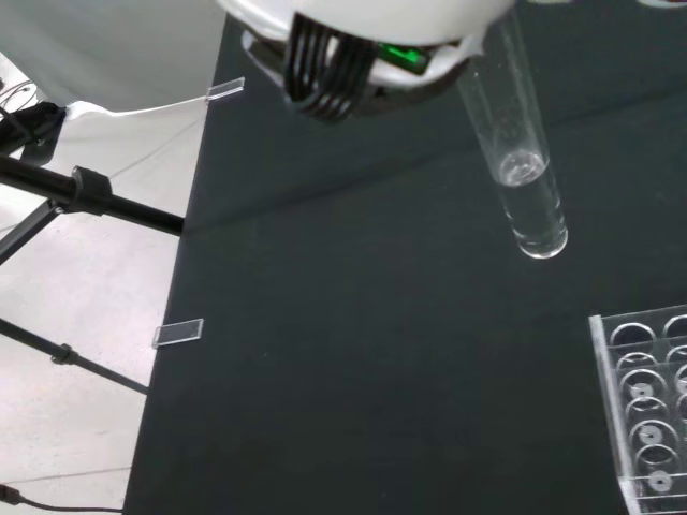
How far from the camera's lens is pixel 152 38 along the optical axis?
146.5 cm

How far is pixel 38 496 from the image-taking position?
121.0 cm

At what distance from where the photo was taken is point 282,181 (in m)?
0.583

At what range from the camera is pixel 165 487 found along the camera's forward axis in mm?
467

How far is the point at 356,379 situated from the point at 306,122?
0.270m

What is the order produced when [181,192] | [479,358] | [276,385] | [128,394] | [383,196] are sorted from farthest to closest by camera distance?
[181,192], [128,394], [383,196], [276,385], [479,358]

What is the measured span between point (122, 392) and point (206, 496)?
883 millimetres

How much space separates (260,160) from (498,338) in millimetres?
298

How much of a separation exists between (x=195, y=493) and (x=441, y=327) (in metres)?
0.204

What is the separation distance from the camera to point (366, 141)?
1.859 feet

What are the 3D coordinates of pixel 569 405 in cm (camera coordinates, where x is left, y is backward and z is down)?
(-12.9, -38.2, 8.5)

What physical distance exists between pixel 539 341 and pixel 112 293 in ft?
3.855

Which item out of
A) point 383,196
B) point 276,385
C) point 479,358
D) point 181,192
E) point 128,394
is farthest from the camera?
point 181,192

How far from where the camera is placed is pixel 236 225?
57.8cm

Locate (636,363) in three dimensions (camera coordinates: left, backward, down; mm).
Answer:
(-149, -340, 54)

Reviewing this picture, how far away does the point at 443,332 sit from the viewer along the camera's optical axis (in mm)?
439

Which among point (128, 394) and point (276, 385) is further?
point (128, 394)

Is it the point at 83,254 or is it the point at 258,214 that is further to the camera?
the point at 83,254

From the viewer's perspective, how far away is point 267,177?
59.5cm

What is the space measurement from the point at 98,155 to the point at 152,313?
2.073 feet

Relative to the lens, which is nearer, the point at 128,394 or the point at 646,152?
the point at 646,152

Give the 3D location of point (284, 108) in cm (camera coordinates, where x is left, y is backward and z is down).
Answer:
(6.0, -63.7, -14.5)

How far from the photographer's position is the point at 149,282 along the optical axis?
1.373 m
